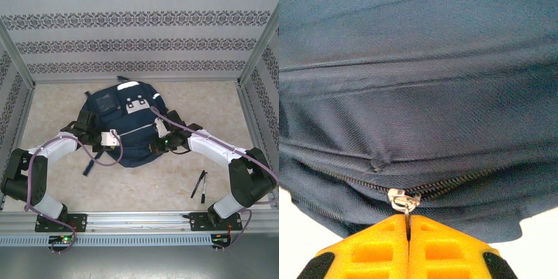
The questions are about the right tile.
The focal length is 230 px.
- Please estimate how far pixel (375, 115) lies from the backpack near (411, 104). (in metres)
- Approx. 0.03m
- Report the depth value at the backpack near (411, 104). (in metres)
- Approx. 0.16m
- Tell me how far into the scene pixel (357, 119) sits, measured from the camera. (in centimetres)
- Approx. 18cm
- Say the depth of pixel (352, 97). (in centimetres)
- Approx. 18cm
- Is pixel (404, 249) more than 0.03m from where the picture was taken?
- Yes
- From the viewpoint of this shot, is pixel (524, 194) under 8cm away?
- No
